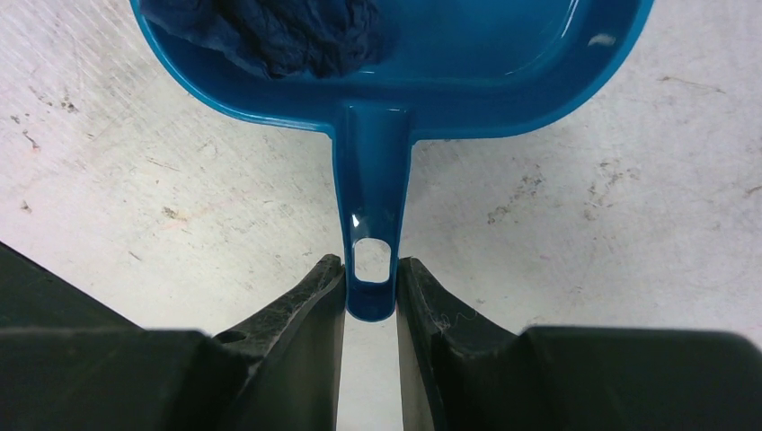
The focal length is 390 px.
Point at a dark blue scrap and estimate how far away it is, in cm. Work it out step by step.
Location: (287, 38)
Endpoints: (187, 39), (383, 39)
Size in the image = 383 − 187 = 196 px
True size ≈ 5.1 cm
Depth = focal length × true size ÷ size in the image = 390 × 5.1 ÷ 196 = 10.1 cm
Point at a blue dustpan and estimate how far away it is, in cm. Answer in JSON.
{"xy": [496, 65], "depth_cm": 11.1}
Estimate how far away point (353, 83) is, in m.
0.112
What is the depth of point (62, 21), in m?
0.123
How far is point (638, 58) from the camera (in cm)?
11.7
